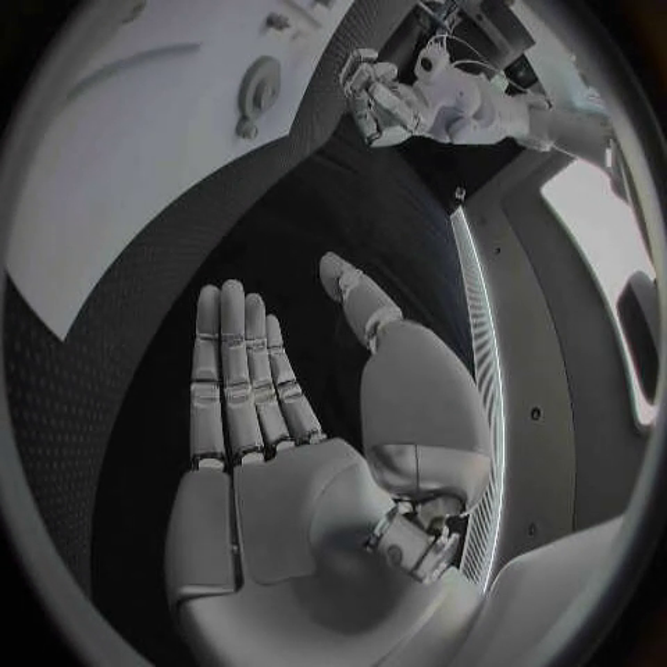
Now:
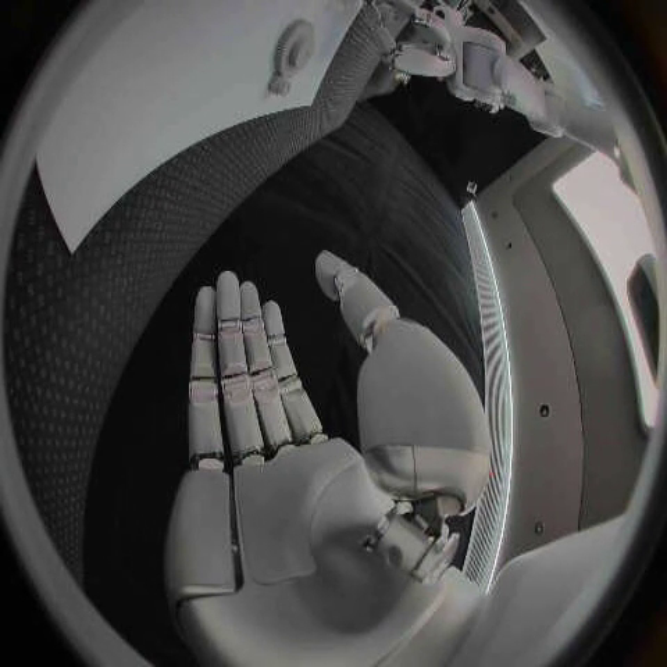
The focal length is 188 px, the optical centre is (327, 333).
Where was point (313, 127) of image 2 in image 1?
[294, 150]
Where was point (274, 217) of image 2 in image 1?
[261, 235]
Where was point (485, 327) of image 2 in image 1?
[475, 334]
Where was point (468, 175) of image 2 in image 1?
[457, 181]
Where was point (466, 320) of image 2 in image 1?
[455, 327]
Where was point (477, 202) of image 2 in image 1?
[465, 208]
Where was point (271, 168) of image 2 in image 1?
[251, 199]
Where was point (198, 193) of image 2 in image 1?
[176, 243]
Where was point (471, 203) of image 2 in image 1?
[460, 209]
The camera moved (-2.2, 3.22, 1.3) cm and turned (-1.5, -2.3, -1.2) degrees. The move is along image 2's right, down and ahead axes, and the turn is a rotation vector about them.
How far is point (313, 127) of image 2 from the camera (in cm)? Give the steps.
Same point in image 1: (294, 150)
Lens distortion: too large to triangulate
Depth by eye ≈ 33.0 cm
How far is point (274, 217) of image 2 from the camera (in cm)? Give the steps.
Same point in image 1: (261, 235)
Lens distortion: too large to triangulate
Depth by eye ≈ 69.2 cm
